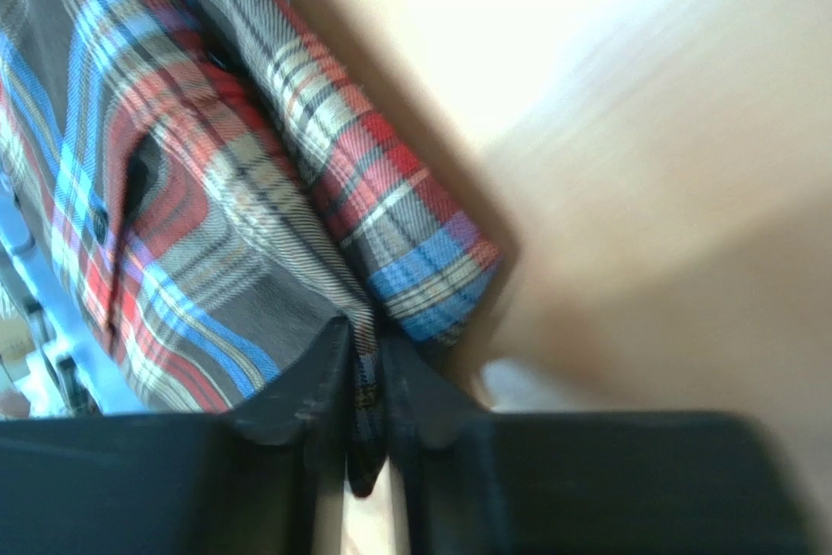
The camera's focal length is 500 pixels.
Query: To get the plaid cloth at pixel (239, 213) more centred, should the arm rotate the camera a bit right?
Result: no
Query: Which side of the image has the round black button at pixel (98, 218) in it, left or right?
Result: left
